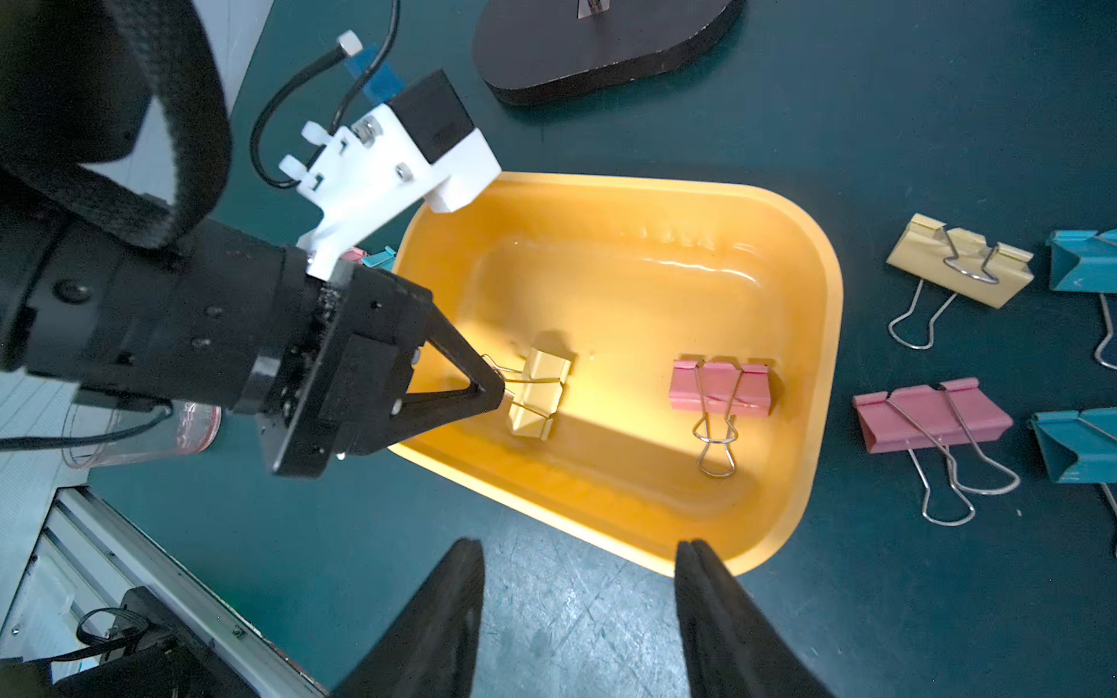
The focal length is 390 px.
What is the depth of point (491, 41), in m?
0.34
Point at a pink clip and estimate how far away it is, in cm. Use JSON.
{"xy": [722, 390], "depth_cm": 21.9}
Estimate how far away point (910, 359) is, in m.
0.21
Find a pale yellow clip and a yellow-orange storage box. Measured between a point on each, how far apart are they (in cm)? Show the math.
Pale yellow clip: at (540, 394), depth ≈ 26.4 cm
Yellow-orange storage box: at (828, 338), depth ≈ 16.2 cm
Offset in the image plane ≈ 13.0 cm
Depth offset = 26.4 − 16.2 = 10.2 cm
Distance = √(offset in the image plane² + depth offset²) = √(13.0² + 10.2²) = 16.5 cm
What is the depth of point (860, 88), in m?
0.25
